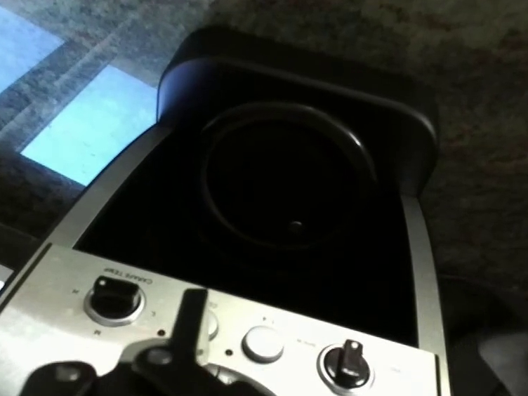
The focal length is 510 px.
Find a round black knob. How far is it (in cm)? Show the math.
Position in the image: (347, 369)
Opposite edges: (340, 347), (353, 387)
Size in the image = √((353 − 340)² + (387 − 347)²) = 42 px
Physical size ≈ 1.4 cm
Distance from the camera = focal length × physical size ÷ size in the image = 510 × 1.4 ÷ 42 = 17.0 cm
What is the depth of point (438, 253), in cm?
44.5
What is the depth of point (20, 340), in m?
0.163
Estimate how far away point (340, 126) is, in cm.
33.3
